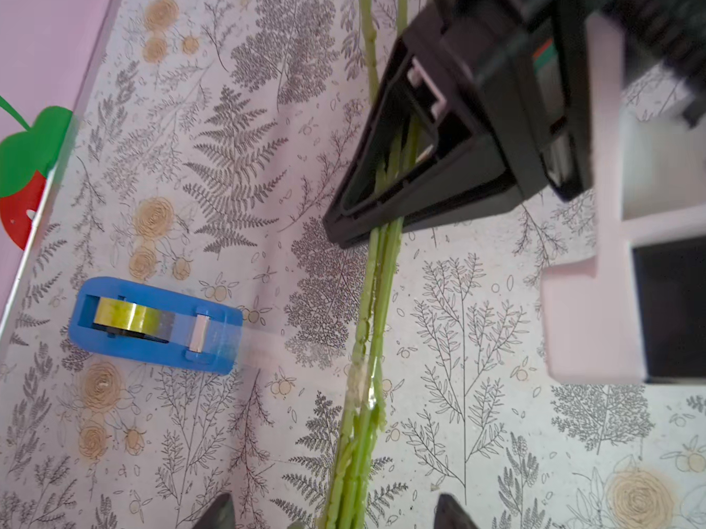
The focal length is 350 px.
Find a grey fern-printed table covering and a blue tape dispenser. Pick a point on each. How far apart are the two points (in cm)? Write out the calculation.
Grey fern-printed table covering: at (656, 497), depth ≈ 22.3 cm
Blue tape dispenser: at (134, 321), depth ≈ 24.4 cm
Gap in the image plane ≈ 36.0 cm
Depth gap = 24.4 - 22.3 = 2.1 cm
Straight-line distance = sqrt(gap in the image plane^2 + depth gap^2) = sqrt(36.0^2 + 2.1^2) = 36.1 cm
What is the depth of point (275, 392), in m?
0.272
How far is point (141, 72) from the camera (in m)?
0.349
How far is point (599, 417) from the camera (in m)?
0.235
